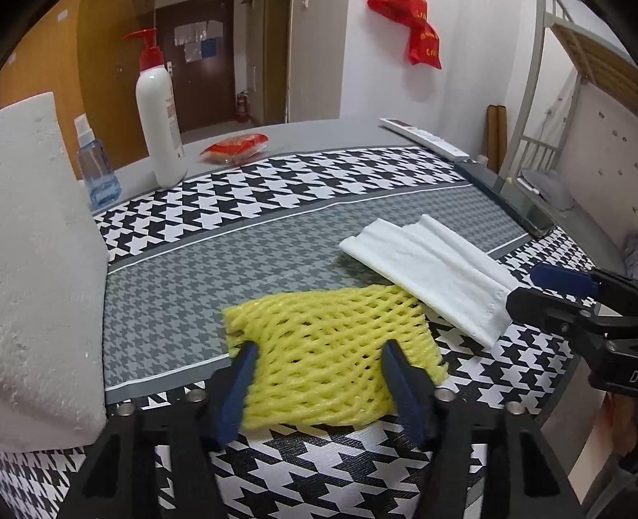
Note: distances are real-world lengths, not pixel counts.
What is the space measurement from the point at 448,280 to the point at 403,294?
0.105 ft

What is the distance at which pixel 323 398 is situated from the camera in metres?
0.099

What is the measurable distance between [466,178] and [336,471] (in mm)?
364

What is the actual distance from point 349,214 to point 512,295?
14.5 centimetres

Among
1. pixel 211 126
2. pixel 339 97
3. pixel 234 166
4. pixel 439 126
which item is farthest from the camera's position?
pixel 211 126

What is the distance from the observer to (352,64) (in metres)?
1.000

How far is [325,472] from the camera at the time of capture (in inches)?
3.35

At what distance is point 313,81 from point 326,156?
1.391 metres

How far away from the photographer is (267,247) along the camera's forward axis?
0.186 m

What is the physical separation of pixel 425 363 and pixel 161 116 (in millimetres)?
313

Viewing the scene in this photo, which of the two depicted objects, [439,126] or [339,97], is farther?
[439,126]

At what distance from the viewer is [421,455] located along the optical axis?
0.089 meters

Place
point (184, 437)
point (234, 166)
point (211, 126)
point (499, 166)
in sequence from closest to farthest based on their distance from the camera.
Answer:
point (184, 437), point (234, 166), point (499, 166), point (211, 126)

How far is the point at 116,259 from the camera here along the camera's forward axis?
174 millimetres

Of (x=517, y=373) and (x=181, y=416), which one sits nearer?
(x=181, y=416)

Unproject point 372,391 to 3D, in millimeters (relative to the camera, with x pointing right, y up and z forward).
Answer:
(25, -61, 106)

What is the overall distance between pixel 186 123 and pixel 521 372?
3957 millimetres

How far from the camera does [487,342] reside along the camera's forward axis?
11.8 cm

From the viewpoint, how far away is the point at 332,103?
1.210 m

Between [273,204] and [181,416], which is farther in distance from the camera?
[273,204]

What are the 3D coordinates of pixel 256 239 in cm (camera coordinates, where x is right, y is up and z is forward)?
(-4.8, 1.5, 19.3)

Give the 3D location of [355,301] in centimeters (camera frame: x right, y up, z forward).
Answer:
(1.9, -2.2, 13.6)

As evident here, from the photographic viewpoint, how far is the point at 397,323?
130 mm
